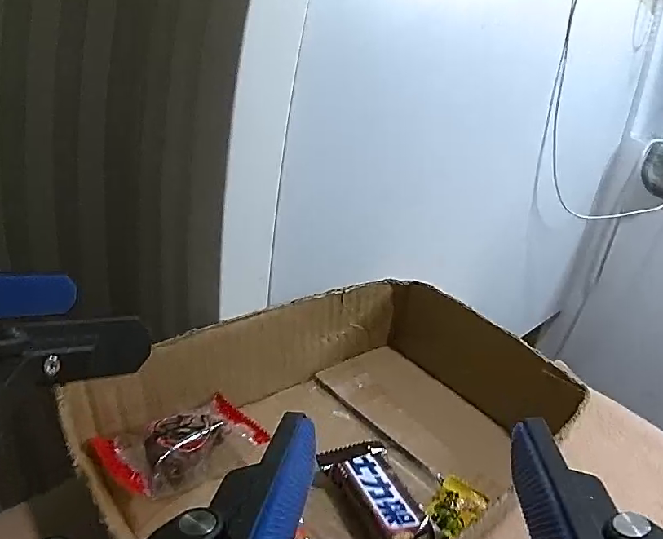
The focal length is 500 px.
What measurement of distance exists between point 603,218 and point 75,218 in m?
0.707

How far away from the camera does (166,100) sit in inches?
11.35

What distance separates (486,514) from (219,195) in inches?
7.66

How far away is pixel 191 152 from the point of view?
270 mm

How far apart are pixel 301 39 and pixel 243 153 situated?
0.216ft

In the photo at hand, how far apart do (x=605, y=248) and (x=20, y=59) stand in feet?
2.577

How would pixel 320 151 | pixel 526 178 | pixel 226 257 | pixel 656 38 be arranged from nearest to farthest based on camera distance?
pixel 226 257 < pixel 320 151 < pixel 526 178 < pixel 656 38

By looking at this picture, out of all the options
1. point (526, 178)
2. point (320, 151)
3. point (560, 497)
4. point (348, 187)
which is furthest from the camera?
point (526, 178)

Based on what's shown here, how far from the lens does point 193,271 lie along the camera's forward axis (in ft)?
0.962

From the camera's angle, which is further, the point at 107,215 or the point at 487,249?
the point at 487,249

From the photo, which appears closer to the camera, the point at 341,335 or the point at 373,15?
the point at 373,15

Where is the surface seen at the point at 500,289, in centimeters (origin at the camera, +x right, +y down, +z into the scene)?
(19.8, 2.3, 56.9)

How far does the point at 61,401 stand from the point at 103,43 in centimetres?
22.7

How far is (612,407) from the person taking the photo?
0.350 m

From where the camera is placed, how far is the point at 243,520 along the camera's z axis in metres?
0.078

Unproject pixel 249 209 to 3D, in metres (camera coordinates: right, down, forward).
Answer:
(-0.044, -0.032, 0.264)

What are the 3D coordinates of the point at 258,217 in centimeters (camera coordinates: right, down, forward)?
(-4.0, -2.8, 27.1)

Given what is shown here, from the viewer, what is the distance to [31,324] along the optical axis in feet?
0.398

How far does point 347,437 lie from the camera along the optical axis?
0.297 m

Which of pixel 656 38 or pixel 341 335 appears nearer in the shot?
pixel 341 335

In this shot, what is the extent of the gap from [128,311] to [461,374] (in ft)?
0.873

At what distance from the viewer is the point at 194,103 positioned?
0.849 ft

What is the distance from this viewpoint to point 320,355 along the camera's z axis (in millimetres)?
342
